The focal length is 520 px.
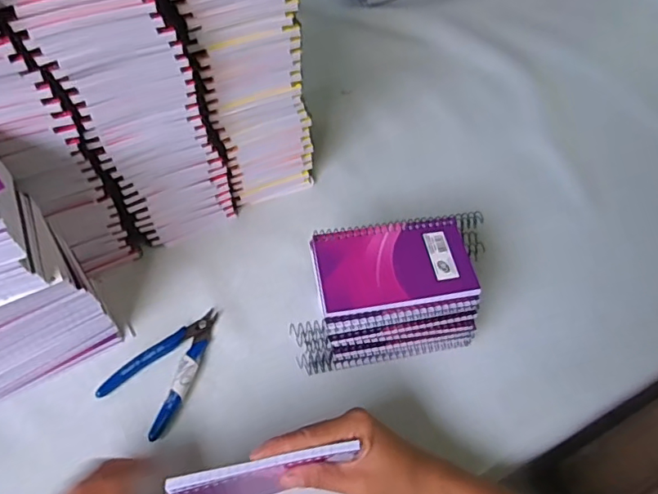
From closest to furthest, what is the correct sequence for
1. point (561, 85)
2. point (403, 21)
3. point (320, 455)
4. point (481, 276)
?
point (320, 455)
point (481, 276)
point (561, 85)
point (403, 21)

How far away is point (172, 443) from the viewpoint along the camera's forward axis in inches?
16.30

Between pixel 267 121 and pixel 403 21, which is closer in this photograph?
pixel 267 121

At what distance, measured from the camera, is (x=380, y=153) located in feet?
2.07

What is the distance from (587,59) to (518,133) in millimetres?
221

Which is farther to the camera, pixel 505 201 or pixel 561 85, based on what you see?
pixel 561 85

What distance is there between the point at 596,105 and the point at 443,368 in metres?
0.46

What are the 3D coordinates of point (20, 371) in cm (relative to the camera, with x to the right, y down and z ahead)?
(-25.4, 10.5, 44.2)

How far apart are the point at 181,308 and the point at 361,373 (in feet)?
0.61

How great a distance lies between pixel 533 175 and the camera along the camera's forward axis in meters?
0.60

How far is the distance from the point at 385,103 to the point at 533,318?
34.1cm

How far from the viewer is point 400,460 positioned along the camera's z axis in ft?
1.17

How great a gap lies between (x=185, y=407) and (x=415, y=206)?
0.31 meters

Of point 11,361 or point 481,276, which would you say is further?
point 481,276

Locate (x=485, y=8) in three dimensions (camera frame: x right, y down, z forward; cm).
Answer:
(25.6, -38.2, 85.9)

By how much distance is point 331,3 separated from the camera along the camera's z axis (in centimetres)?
81.9

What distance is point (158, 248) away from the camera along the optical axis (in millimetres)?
548

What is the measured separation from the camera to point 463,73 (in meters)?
0.70

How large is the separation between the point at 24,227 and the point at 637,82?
73.2cm

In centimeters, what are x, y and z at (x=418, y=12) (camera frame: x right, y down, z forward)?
(14.5, -36.8, 84.9)

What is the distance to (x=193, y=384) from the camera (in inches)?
17.84

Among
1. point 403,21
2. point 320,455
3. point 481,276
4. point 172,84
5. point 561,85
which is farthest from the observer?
point 403,21

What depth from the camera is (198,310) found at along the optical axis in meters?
0.50
